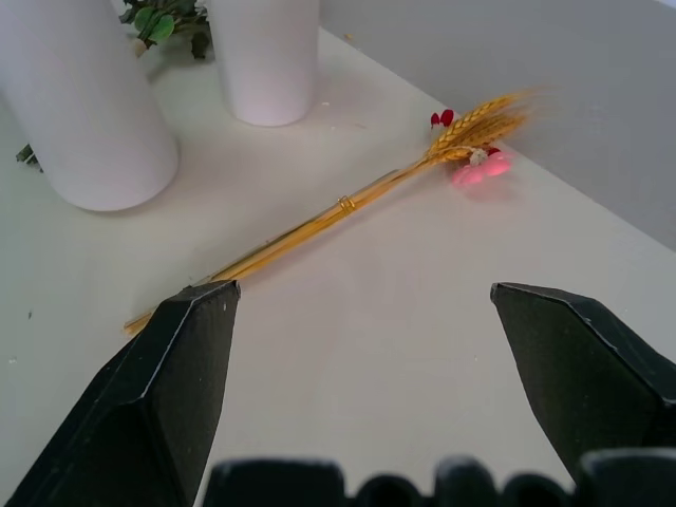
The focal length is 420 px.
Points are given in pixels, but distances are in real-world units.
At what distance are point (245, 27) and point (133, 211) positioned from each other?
0.141m

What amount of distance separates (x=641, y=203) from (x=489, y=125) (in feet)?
0.426

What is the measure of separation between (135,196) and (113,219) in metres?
0.025

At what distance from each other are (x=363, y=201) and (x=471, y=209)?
80 mm

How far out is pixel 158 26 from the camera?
0.342m

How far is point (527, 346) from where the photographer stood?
0.291ft

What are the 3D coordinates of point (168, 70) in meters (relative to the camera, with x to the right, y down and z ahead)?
(-0.147, -0.164, 0.371)

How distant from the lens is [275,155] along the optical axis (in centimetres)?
32.4

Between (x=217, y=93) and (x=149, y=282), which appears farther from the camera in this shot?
(x=217, y=93)

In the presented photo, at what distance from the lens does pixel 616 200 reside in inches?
12.78

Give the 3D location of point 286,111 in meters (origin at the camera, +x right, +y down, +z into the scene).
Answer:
(-0.036, -0.112, 0.328)

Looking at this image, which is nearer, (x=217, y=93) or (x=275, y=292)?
(x=275, y=292)

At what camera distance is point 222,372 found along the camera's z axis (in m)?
0.091

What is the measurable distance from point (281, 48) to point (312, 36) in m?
0.031

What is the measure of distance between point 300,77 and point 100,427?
0.304m

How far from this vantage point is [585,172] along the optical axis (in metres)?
0.327

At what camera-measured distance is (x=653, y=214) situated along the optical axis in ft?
1.039

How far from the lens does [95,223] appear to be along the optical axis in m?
0.270

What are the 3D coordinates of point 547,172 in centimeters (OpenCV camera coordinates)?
(17.6, -6.6, 33.9)

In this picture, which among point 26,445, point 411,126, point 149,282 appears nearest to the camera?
point 26,445

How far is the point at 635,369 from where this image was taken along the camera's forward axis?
0.200ft

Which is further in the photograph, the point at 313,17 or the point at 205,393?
the point at 313,17

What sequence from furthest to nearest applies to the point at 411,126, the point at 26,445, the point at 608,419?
the point at 411,126 → the point at 26,445 → the point at 608,419
